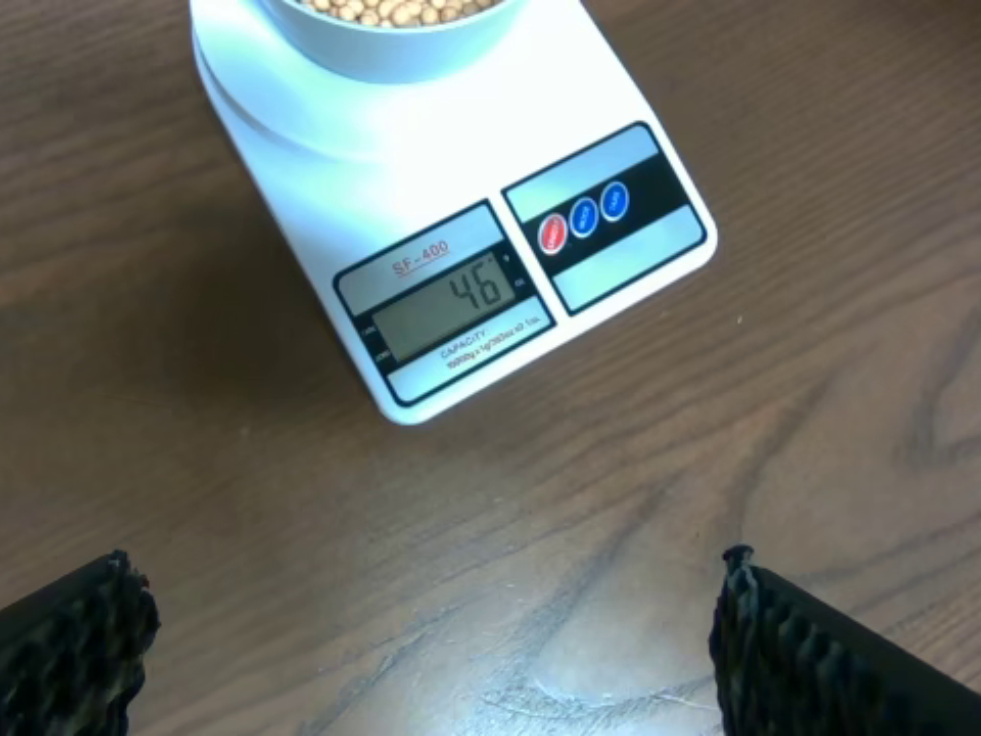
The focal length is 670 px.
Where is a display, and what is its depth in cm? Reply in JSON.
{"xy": [466, 295], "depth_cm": 24.8}
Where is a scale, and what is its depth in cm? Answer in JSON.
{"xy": [481, 195], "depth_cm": 25.2}
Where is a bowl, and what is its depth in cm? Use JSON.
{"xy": [366, 52], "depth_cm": 20.7}
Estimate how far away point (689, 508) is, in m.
0.258
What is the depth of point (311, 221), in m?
0.245
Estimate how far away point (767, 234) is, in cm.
28.2
